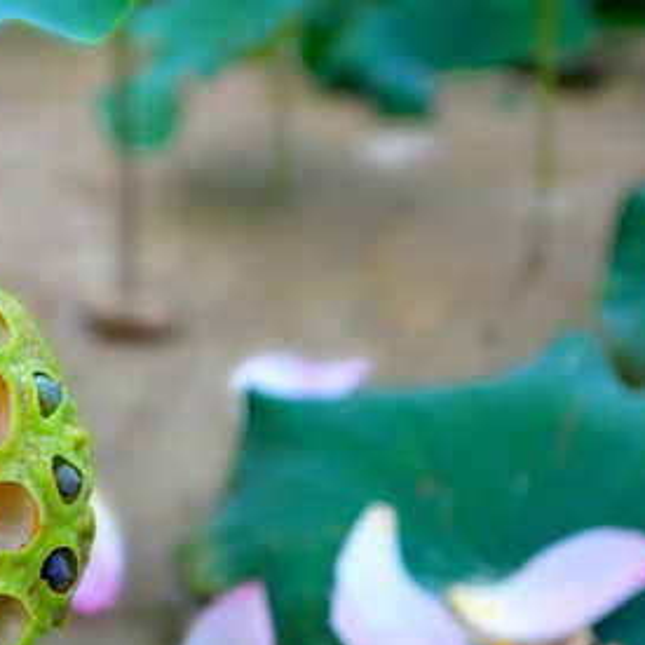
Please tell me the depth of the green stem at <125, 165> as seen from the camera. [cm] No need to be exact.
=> 95 cm
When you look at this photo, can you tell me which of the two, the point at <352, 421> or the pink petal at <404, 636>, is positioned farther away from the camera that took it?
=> the point at <352, 421>
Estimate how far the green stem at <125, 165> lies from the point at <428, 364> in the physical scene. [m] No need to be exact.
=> 0.21 m
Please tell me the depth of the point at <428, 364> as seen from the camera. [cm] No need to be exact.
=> 91 cm
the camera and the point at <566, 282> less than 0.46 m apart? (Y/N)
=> N
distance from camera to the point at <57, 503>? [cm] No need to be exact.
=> 42 cm
